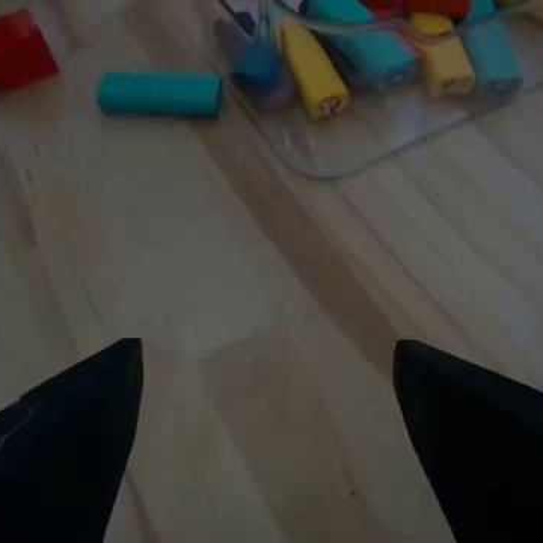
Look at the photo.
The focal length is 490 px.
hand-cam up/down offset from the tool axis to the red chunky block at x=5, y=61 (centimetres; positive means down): -7.4
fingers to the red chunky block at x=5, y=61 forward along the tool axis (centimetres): 24.3
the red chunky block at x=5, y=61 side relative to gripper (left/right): left
